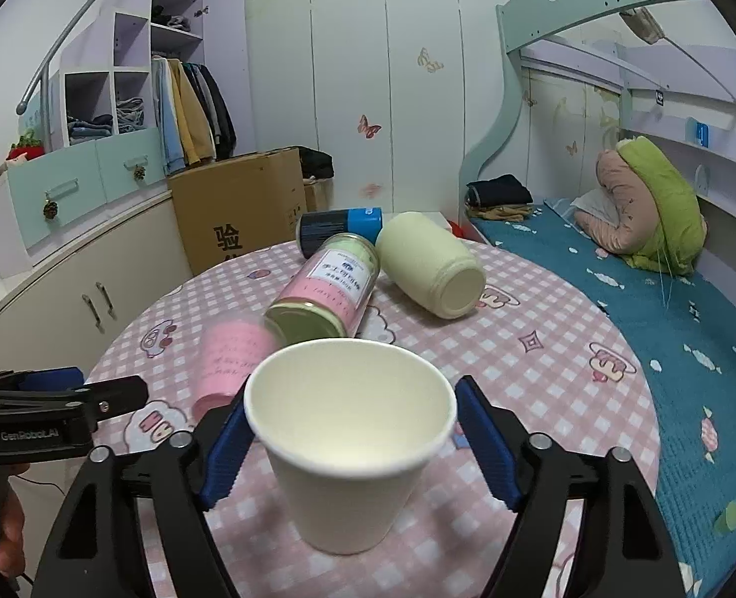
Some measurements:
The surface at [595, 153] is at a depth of 134.2 centimeters.
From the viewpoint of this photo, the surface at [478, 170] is 149.3 centimeters away.
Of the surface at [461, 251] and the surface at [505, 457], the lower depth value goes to the surface at [505, 457].
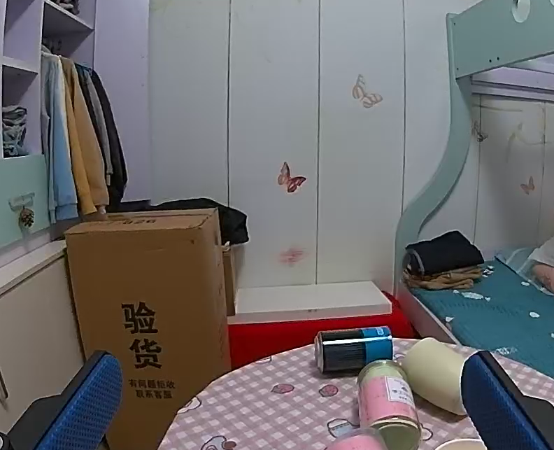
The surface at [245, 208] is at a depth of 187.5 centimeters.
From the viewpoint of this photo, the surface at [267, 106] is 180.1 centimeters away.
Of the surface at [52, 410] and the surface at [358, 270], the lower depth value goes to the surface at [52, 410].
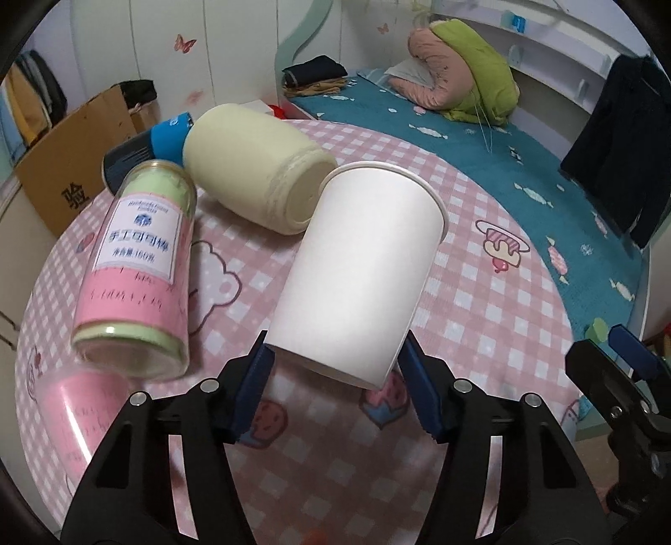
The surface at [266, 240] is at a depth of 17.5 centimeters.
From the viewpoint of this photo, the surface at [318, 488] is 8.9 centimeters away.
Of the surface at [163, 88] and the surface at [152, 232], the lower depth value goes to the surface at [152, 232].
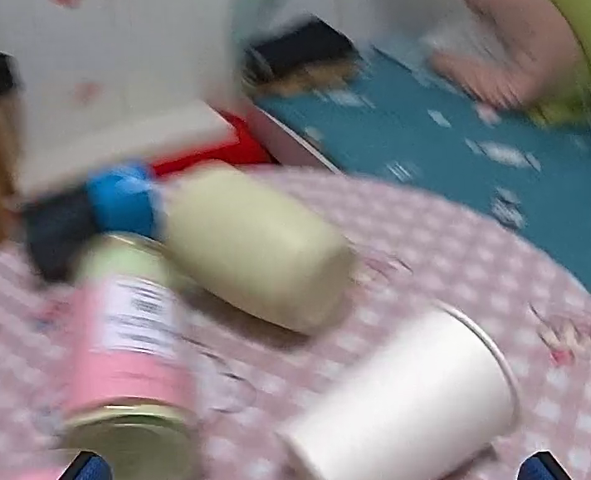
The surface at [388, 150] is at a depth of 114.2 centimeters.
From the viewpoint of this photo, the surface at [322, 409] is 19.0 centimeters away.
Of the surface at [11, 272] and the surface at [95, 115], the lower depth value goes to the surface at [11, 272].
